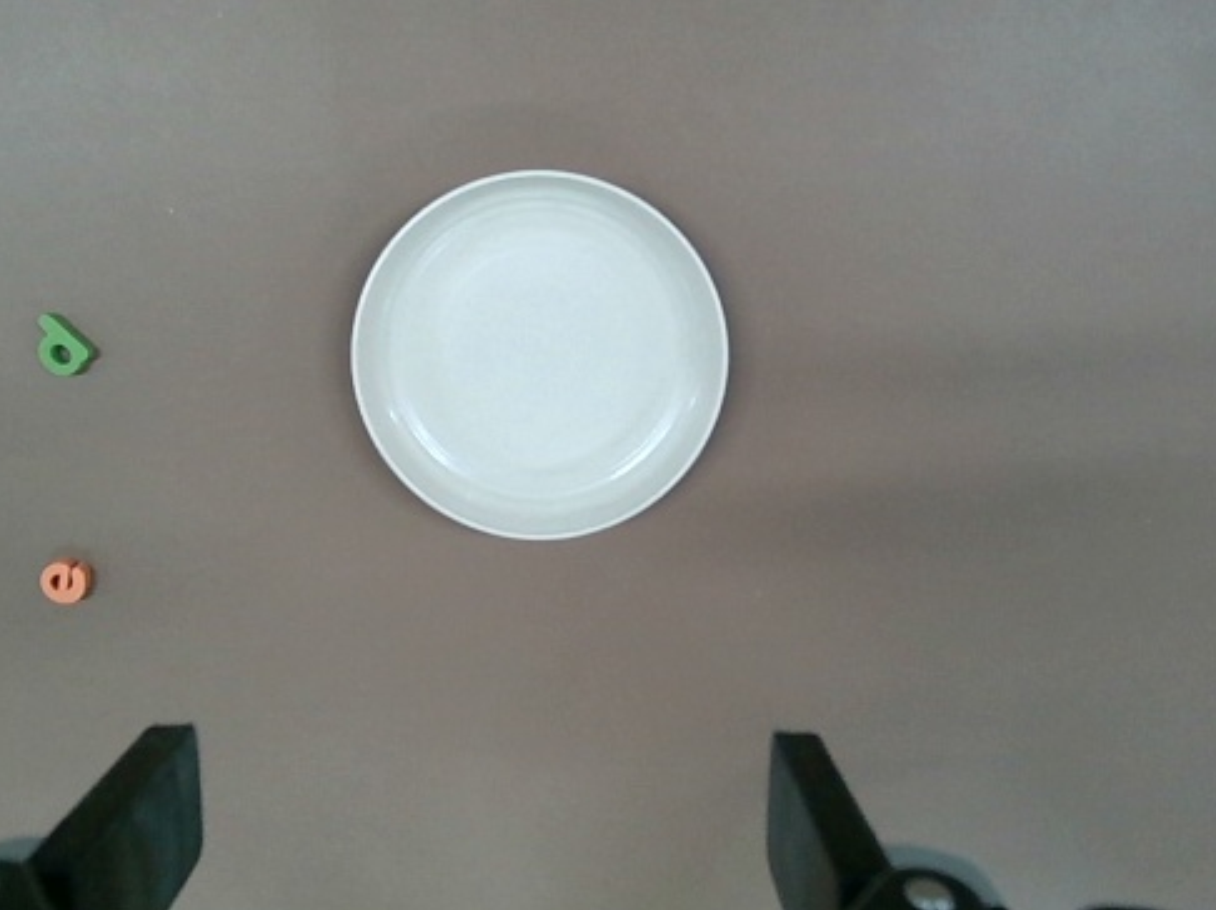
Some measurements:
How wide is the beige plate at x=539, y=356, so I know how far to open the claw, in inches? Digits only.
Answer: 7.8
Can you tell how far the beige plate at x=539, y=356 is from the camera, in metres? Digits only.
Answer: 0.530
